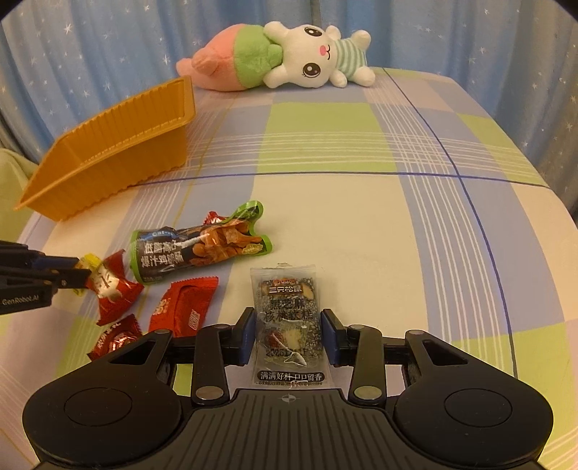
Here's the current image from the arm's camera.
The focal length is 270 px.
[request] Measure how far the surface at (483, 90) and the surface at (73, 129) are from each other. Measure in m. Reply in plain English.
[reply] It's about 1.014m.
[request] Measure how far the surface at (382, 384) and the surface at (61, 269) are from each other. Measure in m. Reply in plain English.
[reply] It's about 0.248m.
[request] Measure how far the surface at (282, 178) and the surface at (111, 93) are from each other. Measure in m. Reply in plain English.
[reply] It's about 0.824m.
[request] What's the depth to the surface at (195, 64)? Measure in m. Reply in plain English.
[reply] It's roughly 0.355m from the lens.
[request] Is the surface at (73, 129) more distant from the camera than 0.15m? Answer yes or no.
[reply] yes
